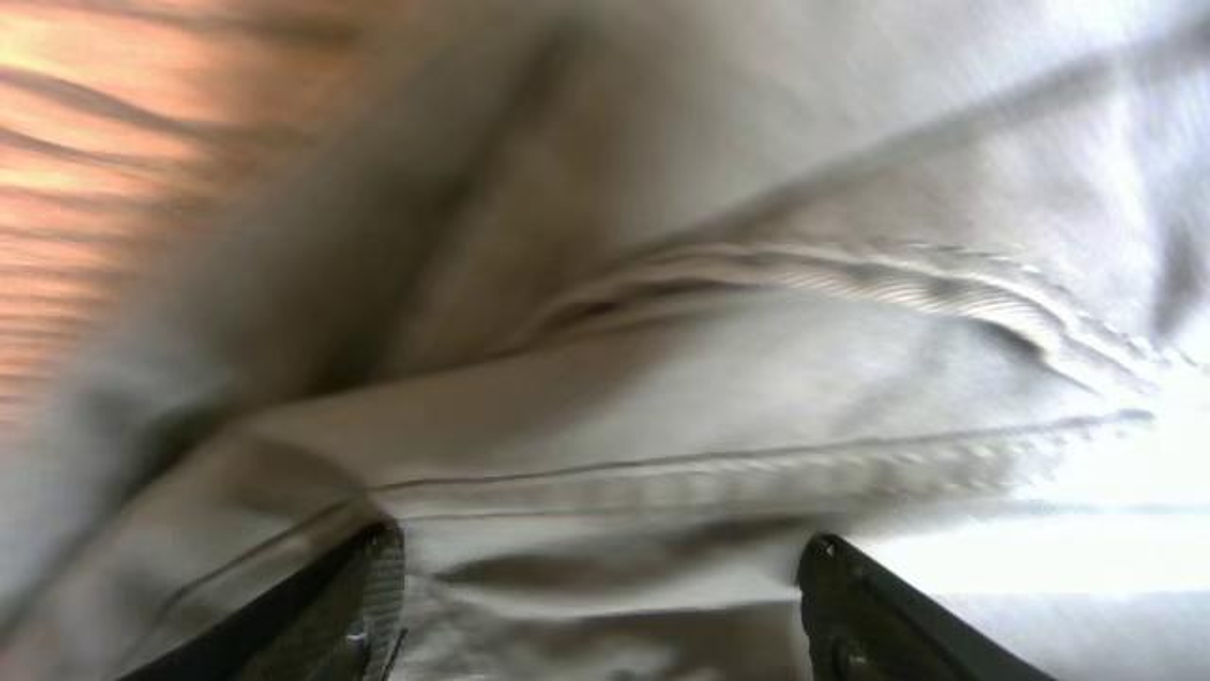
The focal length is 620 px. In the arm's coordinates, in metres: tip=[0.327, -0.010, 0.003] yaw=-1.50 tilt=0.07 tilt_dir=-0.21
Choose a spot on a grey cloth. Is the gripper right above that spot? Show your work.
Grey cloth: pixel (800, 301)
Going straight down, the gripper lands at: (601, 516)
Error right in the picture: about 0.030 m
Error up in the picture: about 0.038 m
Picture right, in the arm's axes = (cos(yaw), sin(yaw)) = (cos(-1.50), sin(-1.50)) = (0.071, -0.997)
Picture up, in the arm's axes = (-sin(yaw), cos(yaw)) = (0.997, 0.071)
Move = error right * picture right + error up * picture up = 0.030 * (0.071, -0.997) + 0.038 * (0.997, 0.071) = (0.040, -0.027) m
Goal = tip + move = (0.327, -0.010) + (0.040, -0.027) = (0.367, -0.037) m
Length of the move = sqrt(0.040^2 + (-0.027)^2) = 0.048 m
Lined up (within 0.02 m)? 0.048 >= 0.02, so no
